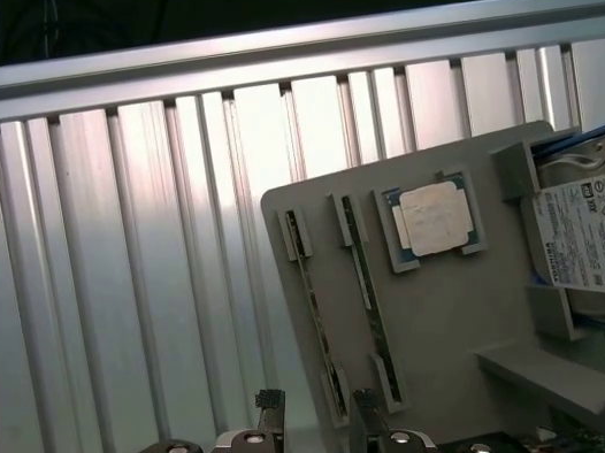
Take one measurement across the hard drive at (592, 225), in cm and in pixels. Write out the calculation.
Actual size ≈ 10.3 cm
Edges: (592, 137), (592, 320)
Size in the image = 320 - 137 = 183 px
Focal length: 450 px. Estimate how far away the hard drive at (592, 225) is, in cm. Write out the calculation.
Distance = focal length · actual size / size in the image = 450 · 10.3 / 183 = 25.3 cm
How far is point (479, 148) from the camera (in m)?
0.31
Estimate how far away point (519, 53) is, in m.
0.32
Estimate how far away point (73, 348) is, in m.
0.31
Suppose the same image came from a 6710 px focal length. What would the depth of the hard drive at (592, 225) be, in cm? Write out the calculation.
Distance = focal length · actual size / size in the image = 6710 · 10.3 / 183 = 377.7 cm
